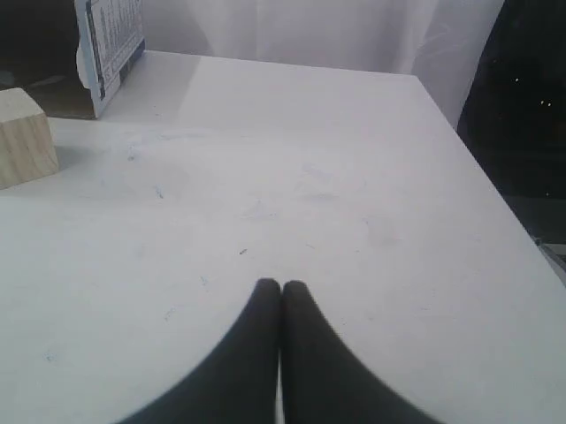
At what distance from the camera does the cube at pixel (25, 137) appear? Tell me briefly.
36.2 centimetres or so.
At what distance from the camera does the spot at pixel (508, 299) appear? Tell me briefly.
32.2 centimetres or so.
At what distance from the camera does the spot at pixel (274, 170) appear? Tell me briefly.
43.4 centimetres or so.
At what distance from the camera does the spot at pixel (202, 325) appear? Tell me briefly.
28.7 centimetres or so.
